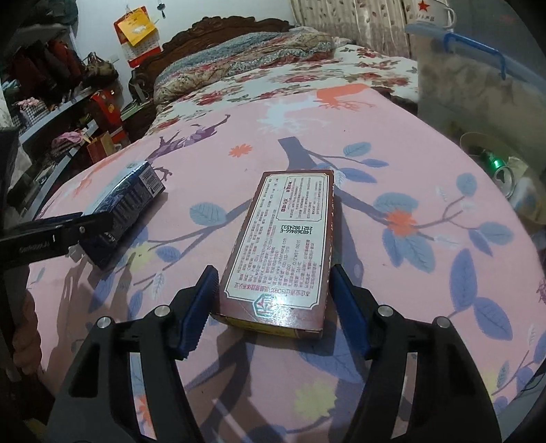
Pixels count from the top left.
The range from the camera to the spot at pixel (147,125) is 152.8 centimeters.
Looking through the camera, the flat maroon box seen at (284,246) is about 12.0 centimeters away.
Relative to the camera, the spot at pixel (98,164) sits at a depth of 45.5 centimeters.
The Euclidean distance from the spot at pixel (98,164) to the flat maroon box seen at (284,246) measures 65.1 centimeters.
Looking at the spot at pixel (252,246) and the spot at pixel (402,87), the one further back is the spot at pixel (402,87).
